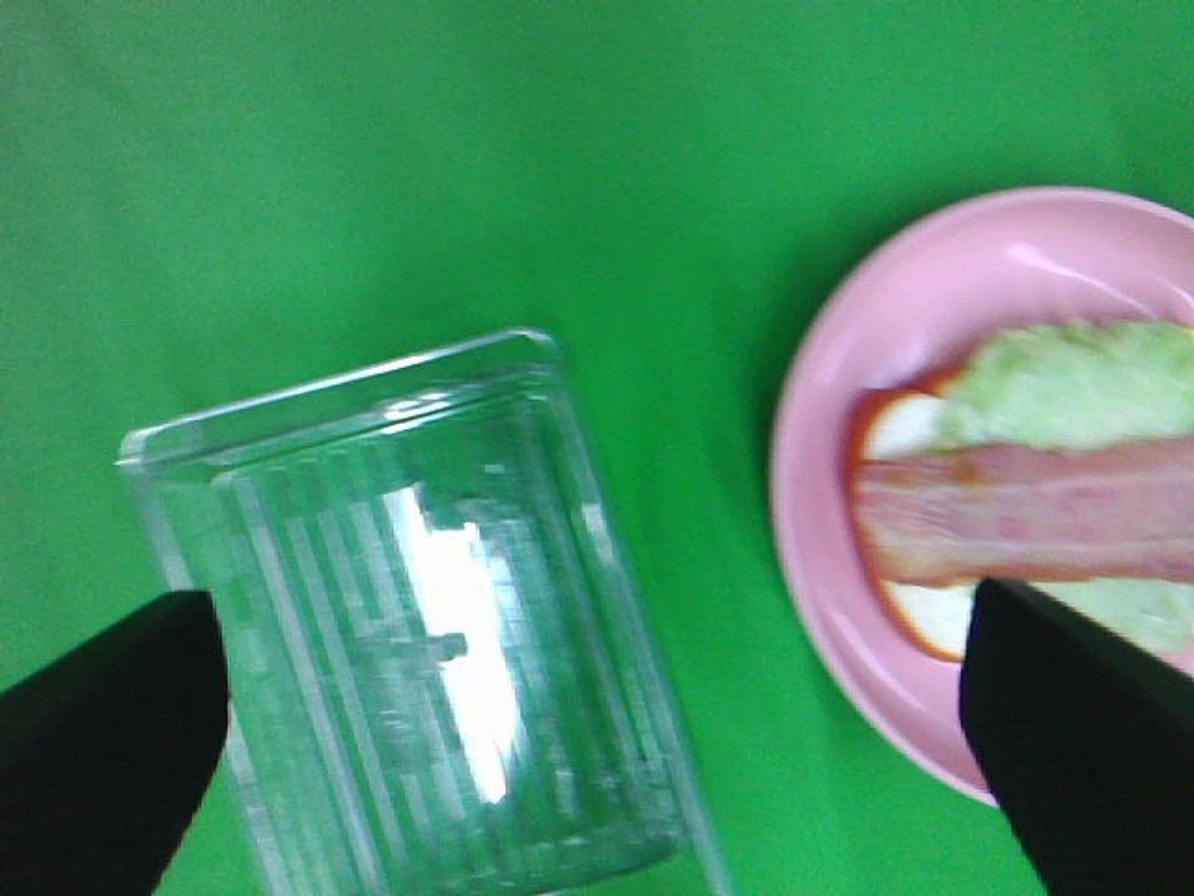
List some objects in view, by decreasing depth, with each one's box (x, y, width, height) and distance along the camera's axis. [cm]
- clear plastic container: [121, 330, 610, 566]; 32.7 cm
- pink plate: [771, 187, 423, 616]; 32.6 cm
- green lettuce: [935, 321, 259, 330]; 31.3 cm
- bacon strip: [853, 437, 341, 149]; 31.1 cm

